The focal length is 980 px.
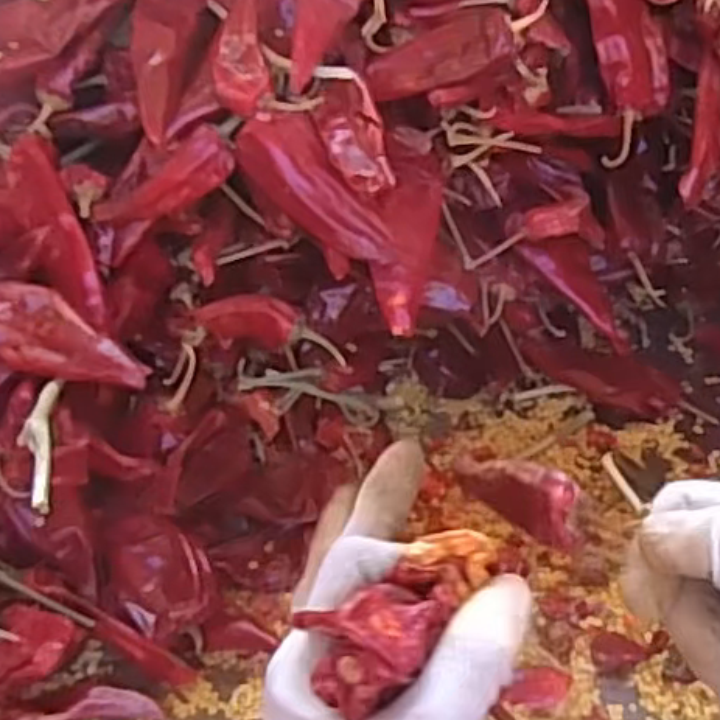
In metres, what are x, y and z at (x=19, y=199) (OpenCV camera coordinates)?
(-0.155, -0.074, 0.476)

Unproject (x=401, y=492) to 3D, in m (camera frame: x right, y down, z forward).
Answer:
(0.016, 0.048, 0.357)

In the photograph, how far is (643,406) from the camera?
495mm

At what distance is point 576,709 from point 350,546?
0.137 metres

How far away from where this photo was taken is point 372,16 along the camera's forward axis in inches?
17.46

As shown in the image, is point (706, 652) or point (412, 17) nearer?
point (706, 652)

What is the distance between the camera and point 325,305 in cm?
46.5

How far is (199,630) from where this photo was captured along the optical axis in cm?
43.4

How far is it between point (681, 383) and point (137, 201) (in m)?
0.293

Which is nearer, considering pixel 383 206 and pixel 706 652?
pixel 706 652

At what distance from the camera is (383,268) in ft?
1.412

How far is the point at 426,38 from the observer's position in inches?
17.33

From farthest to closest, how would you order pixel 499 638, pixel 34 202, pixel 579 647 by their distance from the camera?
pixel 34 202 > pixel 579 647 > pixel 499 638

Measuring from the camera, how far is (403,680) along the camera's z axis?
0.292m

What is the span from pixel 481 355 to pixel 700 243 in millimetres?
142

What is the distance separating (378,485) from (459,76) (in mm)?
187

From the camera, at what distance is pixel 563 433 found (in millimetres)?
504

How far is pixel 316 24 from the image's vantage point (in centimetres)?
41.9

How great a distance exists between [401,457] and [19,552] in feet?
0.700

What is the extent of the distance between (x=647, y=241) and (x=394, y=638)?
0.293m

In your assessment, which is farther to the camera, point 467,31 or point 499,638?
point 467,31

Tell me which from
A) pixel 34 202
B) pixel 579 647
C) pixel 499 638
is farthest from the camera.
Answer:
pixel 34 202

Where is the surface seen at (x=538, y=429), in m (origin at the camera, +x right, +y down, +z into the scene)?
(0.096, 0.037, 0.510)
